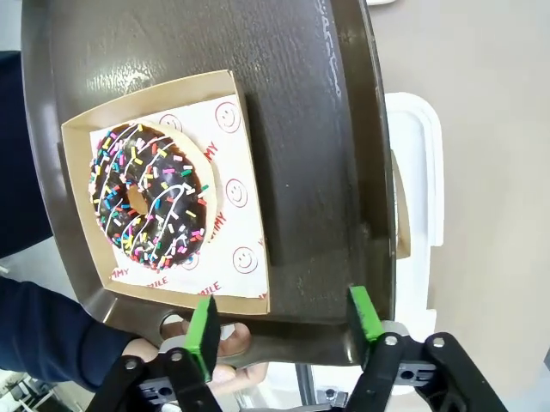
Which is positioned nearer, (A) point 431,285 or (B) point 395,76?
(B) point 395,76

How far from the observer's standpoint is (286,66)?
0.530 feet

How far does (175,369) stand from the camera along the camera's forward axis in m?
0.087

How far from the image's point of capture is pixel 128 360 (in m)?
0.090

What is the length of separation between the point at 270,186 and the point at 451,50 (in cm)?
28.8

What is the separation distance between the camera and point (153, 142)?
0.524 feet

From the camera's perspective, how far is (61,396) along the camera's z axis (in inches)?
153.88

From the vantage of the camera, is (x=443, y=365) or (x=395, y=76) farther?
(x=395, y=76)

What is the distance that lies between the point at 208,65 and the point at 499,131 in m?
0.334

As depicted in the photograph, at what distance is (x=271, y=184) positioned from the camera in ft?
0.601

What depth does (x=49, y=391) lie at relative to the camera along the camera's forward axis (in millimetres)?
4005

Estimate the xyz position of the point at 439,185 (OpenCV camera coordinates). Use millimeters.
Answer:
(187, -27, 318)

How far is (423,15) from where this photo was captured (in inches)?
11.09

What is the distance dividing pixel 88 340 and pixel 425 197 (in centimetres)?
39.7

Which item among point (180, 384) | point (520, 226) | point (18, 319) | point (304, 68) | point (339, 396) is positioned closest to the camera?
point (180, 384)

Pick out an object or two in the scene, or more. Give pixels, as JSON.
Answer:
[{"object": "sprinkled chocolate donut", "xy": [155, 197]}, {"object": "cardboard box", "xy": [241, 197]}]

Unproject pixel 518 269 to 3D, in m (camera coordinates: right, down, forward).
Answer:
(0.343, 0.084, 0.335)

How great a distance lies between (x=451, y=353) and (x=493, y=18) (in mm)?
381
